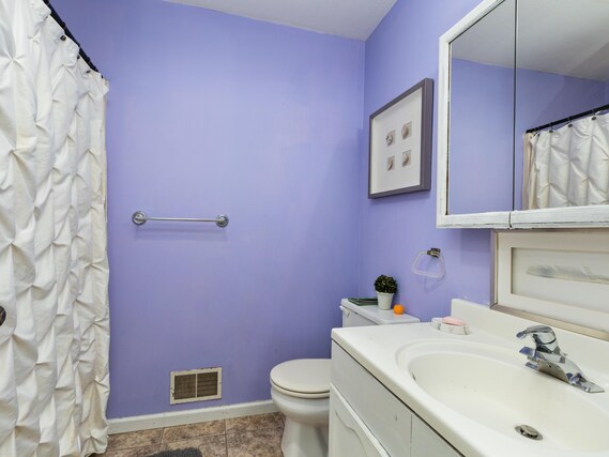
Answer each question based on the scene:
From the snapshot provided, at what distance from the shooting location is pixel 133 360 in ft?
4.98

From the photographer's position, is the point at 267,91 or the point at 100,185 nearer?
the point at 100,185

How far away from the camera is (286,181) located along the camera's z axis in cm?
174

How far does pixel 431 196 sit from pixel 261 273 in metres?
0.96

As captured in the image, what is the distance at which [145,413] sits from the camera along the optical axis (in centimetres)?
154

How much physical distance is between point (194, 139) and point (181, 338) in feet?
3.50

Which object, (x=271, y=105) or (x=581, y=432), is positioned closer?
(x=581, y=432)

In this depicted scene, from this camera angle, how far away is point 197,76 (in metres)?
1.59

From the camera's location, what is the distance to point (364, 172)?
6.06ft

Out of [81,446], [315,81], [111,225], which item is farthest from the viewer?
[315,81]

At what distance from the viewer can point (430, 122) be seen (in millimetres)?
1271

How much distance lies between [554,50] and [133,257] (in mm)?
1792

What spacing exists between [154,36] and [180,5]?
217 millimetres

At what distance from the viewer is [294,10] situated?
1601 mm

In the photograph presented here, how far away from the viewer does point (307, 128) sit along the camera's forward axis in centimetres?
177

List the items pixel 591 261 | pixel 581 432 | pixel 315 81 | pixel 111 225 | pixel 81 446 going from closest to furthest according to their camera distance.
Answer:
pixel 581 432 → pixel 591 261 → pixel 81 446 → pixel 111 225 → pixel 315 81

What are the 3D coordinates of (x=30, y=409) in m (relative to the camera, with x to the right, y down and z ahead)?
(-0.74, 0.49, 0.78)

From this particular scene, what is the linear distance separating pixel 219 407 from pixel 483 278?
1.47 metres

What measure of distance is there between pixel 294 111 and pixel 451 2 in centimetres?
86

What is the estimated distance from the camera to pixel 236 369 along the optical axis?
1.67m

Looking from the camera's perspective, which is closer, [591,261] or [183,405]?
[591,261]

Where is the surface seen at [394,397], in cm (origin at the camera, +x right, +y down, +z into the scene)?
(19, 37, 67)

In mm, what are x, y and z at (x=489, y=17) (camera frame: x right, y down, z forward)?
(584, -669, 989)
